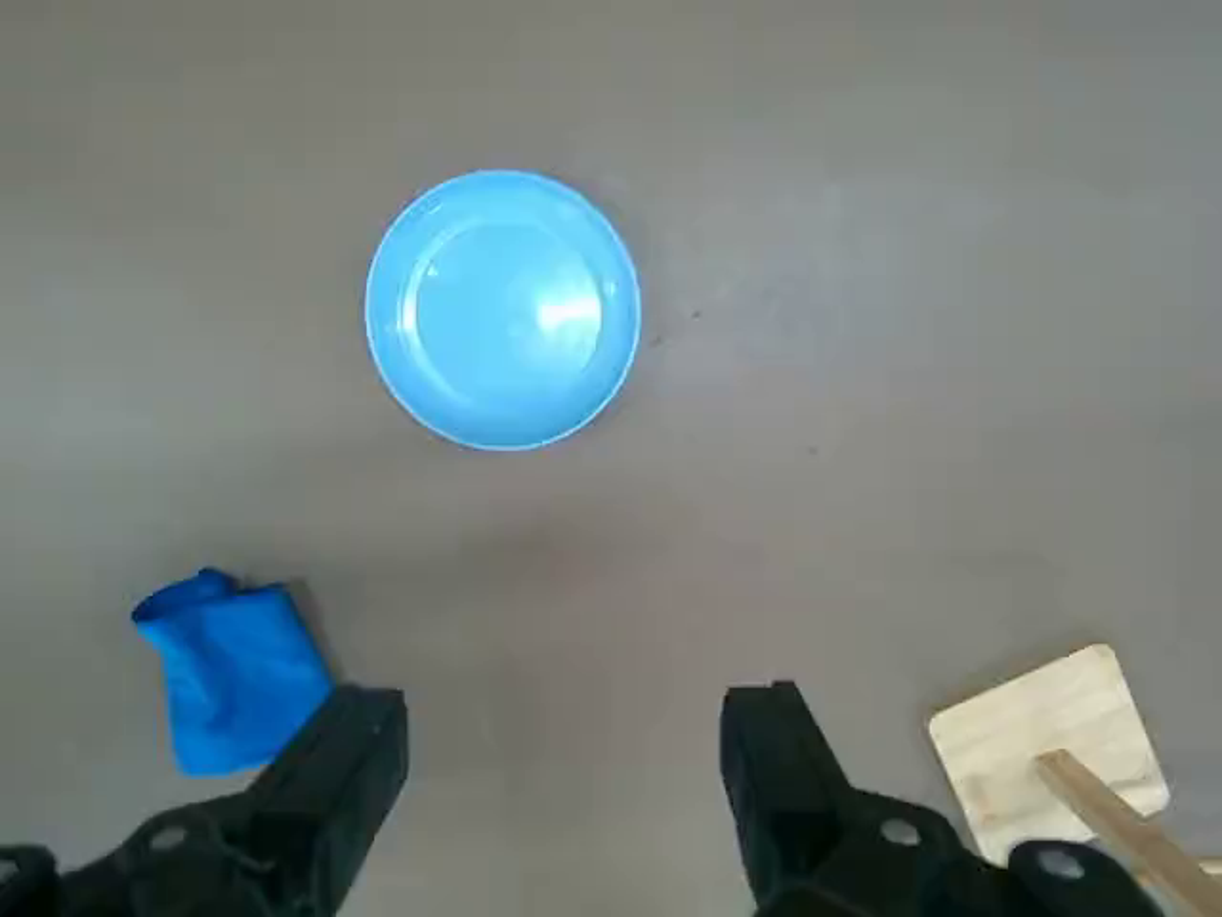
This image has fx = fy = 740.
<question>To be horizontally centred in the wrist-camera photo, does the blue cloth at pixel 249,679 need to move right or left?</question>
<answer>Right</answer>
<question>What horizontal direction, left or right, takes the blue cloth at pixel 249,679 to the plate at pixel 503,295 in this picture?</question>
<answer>Right</answer>
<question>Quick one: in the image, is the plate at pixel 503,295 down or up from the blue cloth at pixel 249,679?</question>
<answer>Up</answer>
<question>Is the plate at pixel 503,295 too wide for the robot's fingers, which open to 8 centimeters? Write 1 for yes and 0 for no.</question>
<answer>1</answer>
